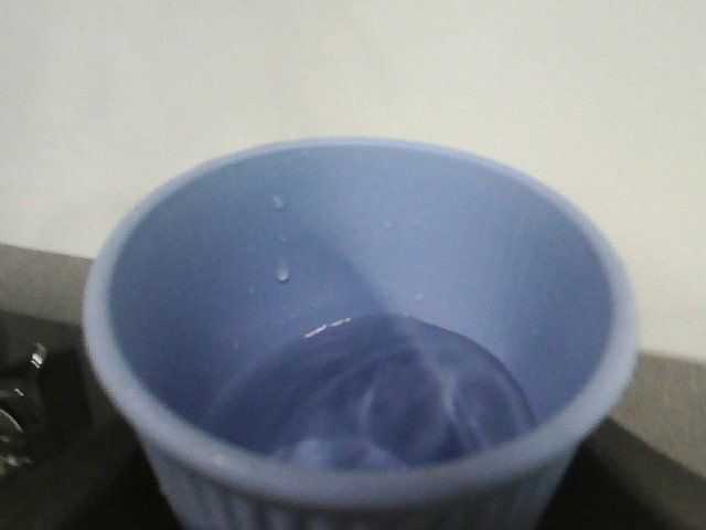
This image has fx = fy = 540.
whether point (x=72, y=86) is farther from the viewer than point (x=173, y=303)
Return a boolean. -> True
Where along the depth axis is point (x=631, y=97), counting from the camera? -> Approximately 33.2 cm.
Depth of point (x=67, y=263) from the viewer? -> Roughly 49.0 cm.
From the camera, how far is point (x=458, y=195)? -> I'd estimate 10.5 cm.
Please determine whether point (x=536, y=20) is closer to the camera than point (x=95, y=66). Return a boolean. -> True
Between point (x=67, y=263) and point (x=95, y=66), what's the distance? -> About 17.6 cm.
